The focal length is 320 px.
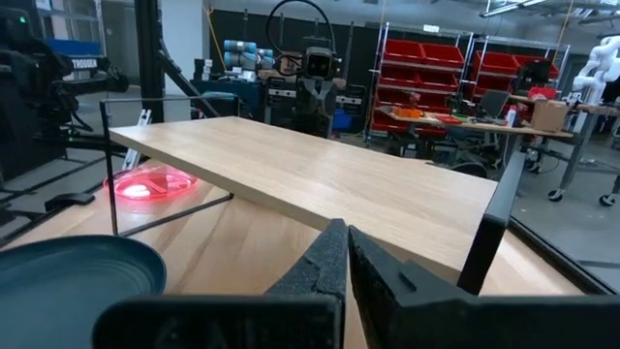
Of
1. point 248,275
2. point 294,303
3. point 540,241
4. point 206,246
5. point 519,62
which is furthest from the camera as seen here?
point 519,62

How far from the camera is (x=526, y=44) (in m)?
3.88

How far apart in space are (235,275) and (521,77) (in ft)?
13.68

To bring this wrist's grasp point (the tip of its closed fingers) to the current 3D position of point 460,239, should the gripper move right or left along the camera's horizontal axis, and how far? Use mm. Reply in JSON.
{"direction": "right", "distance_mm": 81}

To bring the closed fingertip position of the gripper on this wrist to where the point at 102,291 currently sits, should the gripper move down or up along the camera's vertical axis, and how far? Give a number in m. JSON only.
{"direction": "down", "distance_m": 0.095}

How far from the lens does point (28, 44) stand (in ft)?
2.02

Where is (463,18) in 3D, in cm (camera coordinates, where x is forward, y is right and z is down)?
(405.1, 199.0, -204.7)

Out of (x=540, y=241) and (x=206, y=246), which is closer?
(x=206, y=246)

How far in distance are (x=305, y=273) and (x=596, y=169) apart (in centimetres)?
402.2

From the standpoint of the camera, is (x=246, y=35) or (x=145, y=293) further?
(x=246, y=35)

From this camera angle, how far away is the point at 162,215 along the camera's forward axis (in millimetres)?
471

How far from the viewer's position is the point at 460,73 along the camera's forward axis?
3.51m

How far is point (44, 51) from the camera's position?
0.64m

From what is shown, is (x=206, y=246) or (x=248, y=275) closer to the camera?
(x=248, y=275)

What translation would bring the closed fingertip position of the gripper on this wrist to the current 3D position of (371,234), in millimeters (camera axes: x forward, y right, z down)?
(80, 26, 16)

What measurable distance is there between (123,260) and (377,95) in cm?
361.6

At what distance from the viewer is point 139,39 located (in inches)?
25.51

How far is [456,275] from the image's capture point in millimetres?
162

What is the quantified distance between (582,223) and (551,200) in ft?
1.51

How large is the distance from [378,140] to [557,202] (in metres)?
1.99

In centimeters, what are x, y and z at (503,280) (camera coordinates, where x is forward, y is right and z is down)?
(39.4, 24.4, 13.2)

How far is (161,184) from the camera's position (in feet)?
1.80

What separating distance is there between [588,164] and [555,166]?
68.7 cm

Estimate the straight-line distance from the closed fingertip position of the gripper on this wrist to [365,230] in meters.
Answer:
0.09

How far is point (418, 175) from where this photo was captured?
0.30m

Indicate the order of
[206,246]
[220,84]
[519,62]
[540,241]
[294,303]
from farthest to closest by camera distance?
[519,62]
[220,84]
[540,241]
[206,246]
[294,303]

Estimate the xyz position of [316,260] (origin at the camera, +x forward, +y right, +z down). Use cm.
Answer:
(7.4, 0.1, 2.0)
